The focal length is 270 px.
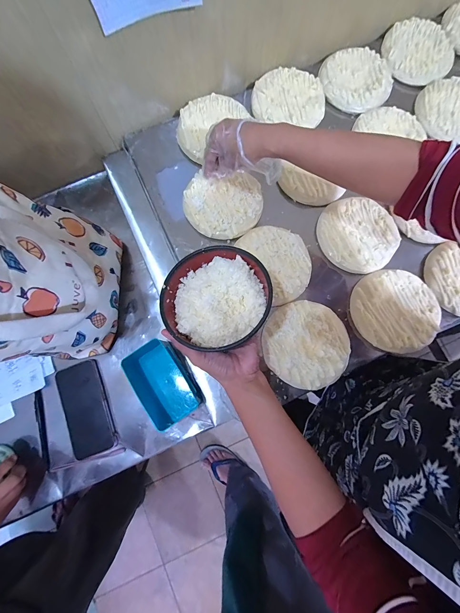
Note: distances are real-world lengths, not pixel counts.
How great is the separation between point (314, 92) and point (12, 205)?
0.577 m

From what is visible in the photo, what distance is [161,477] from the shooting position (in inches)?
44.30

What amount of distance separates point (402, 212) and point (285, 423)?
0.307 m

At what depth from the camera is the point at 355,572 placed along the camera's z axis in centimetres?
24.4

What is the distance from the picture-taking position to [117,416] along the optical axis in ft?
1.647

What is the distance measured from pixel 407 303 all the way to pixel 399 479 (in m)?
0.325

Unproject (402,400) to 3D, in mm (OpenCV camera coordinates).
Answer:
(187, 102, 290)

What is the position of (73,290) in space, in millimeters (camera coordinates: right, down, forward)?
(-237, -25, 405)

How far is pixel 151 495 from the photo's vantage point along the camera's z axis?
3.718ft

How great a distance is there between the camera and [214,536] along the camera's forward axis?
3.509 ft

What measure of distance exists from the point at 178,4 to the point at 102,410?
2.180 feet

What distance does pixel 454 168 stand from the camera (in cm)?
28.8

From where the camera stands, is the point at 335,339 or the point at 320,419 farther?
the point at 320,419

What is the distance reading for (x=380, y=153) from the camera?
31.3 centimetres

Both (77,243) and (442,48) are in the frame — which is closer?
(77,243)

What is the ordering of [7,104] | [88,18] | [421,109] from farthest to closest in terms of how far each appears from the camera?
[421,109], [7,104], [88,18]

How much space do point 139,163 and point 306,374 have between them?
20.04 inches

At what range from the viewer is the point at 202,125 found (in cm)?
52.4

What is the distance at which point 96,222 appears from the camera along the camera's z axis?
57.4cm

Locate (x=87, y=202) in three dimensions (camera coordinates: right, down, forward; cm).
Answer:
(-31.4, -23.0, 59.2)

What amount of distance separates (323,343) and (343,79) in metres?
0.535

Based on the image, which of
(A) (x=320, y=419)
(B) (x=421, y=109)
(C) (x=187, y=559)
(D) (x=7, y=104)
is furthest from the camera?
(C) (x=187, y=559)

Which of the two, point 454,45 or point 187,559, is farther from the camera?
point 187,559
